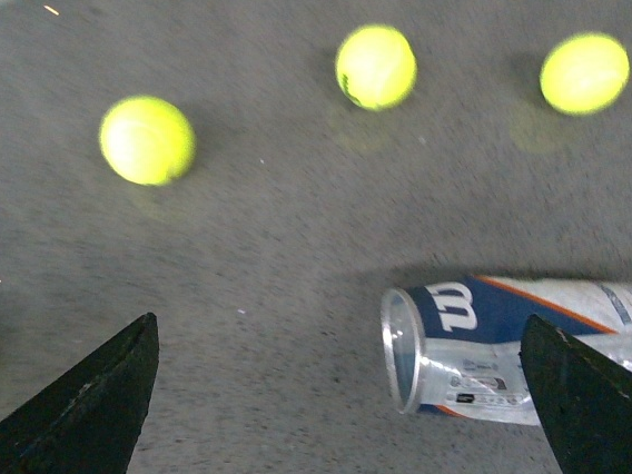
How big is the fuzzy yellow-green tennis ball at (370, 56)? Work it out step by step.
Real size ≈ 6.9 cm
Edge pixels: (359, 29), (392, 105)
Size in pixels = √((392 - 359)² + (105 - 29)²) = 83 px
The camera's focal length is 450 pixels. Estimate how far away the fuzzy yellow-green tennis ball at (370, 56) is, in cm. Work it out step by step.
Depth = focal length × real size / size in pixels = 450 × 6.9 / 83 = 37.4 cm
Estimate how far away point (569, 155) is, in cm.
39.7
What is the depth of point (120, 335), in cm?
9.1
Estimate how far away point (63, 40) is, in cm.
43.6
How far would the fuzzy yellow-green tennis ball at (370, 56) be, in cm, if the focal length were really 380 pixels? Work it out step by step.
Depth = focal length × real size / size in pixels = 380 × 6.9 / 83 = 31.6 cm
